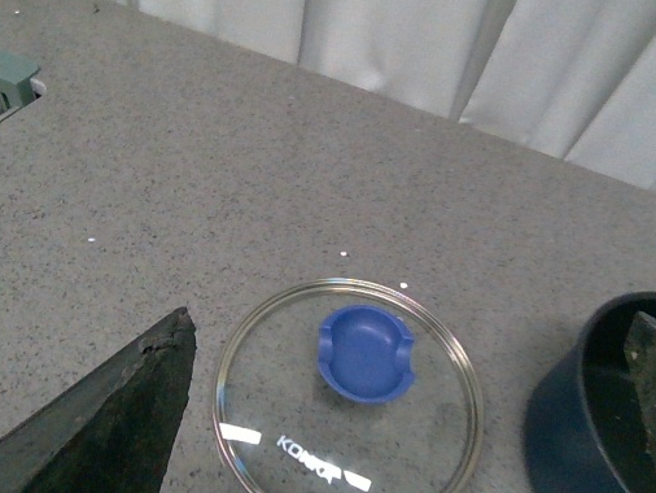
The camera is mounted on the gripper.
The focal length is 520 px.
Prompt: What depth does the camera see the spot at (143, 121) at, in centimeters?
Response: Approximately 47.7 cm.

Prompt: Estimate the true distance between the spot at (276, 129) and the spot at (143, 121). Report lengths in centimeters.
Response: Approximately 12.1 cm.

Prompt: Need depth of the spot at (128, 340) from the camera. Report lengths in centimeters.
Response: Approximately 33.0 cm.

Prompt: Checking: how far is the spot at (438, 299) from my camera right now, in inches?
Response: Approximately 15.5 in.

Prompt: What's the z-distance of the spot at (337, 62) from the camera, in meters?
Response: Approximately 0.580 m.

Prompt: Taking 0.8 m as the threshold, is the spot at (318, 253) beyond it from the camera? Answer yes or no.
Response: No.

